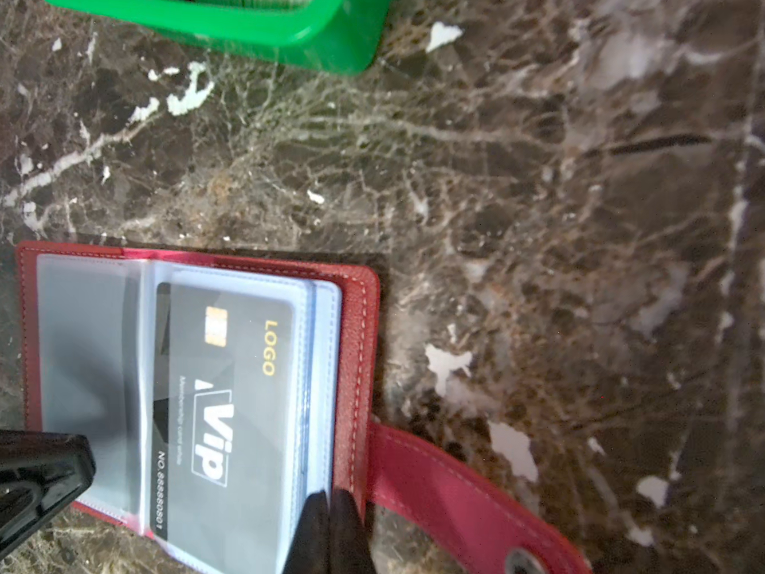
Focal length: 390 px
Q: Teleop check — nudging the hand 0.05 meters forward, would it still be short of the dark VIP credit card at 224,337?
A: No.
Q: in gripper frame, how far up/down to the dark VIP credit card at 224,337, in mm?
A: 23 millimeters up.
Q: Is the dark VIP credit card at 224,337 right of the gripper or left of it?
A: Left.
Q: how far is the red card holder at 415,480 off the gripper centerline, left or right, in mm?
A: 25 millimeters to the right.
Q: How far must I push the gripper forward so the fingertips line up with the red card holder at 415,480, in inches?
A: ~0.3 inches.
